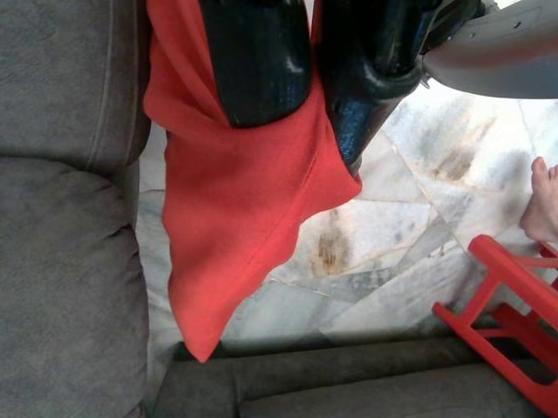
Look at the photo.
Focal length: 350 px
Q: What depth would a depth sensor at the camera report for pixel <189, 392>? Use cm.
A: about 85.5 cm
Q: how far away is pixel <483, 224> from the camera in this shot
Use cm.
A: about 108.0 cm
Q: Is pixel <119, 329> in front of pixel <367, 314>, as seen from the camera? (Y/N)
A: Y
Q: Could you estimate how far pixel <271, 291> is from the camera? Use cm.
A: about 99.0 cm
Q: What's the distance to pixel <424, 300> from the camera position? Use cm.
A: about 119.6 cm
